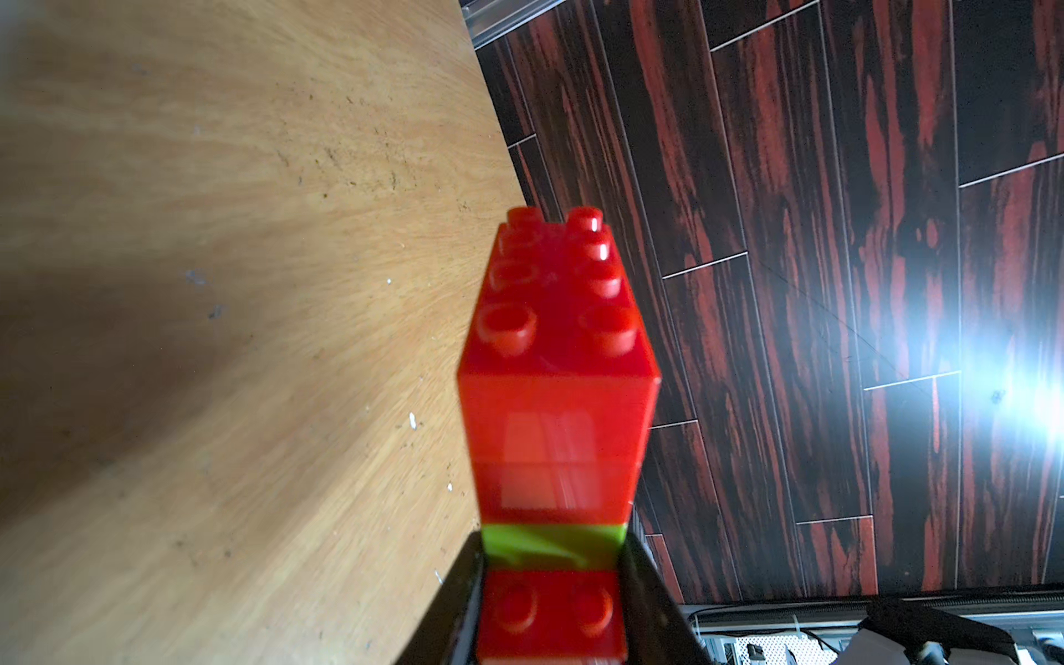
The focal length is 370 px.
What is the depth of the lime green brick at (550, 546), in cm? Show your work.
Physical size: about 2.9 cm
Edge pixels: (484, 547), (621, 546)
Apparent size = sqrt((621 - 484)^2 + (547 - 546)^2) = 137 px
Depth = focal length * physical size / apparent size = 370 * 2.9 / 137 = 7.8 cm
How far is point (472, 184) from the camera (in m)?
0.36
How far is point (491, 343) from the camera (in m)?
0.06
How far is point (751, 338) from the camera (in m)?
0.53
